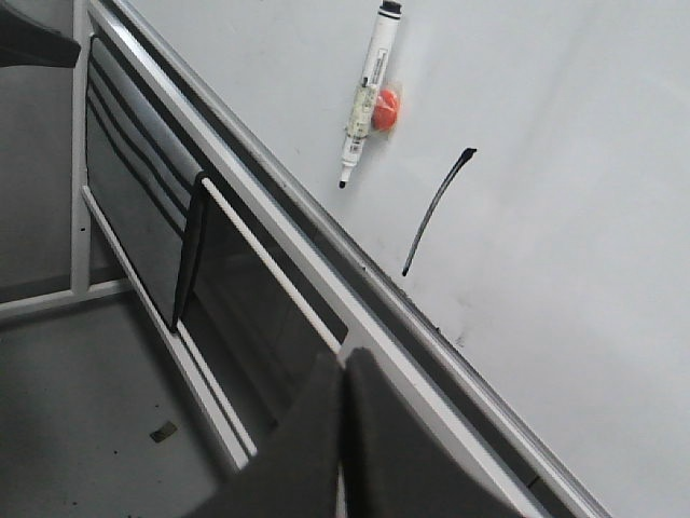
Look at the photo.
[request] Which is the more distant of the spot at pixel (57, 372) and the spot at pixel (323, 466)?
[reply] The spot at pixel (57, 372)
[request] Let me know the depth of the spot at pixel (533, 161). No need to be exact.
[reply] Approx. 0.30 m
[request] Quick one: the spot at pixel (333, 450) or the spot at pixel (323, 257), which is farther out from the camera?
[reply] The spot at pixel (323, 257)
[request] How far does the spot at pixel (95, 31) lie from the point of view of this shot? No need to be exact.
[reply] Approx. 0.82 m
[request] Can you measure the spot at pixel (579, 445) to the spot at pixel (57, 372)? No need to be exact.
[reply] Approx. 1.15 m
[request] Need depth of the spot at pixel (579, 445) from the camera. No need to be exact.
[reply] Approx. 0.31 m
